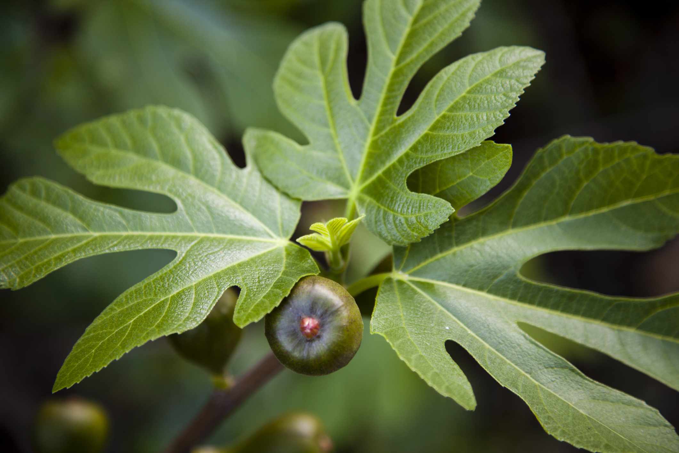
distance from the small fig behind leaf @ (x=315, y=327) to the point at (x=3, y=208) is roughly 6.2 inches
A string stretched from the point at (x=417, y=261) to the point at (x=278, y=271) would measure 2.6 inches.
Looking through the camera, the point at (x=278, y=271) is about 12.3 inches away.
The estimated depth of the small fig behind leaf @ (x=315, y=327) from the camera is 11.3 inches.
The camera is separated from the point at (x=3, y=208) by 13.4 inches.
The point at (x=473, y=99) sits 12.7 inches from the camera.
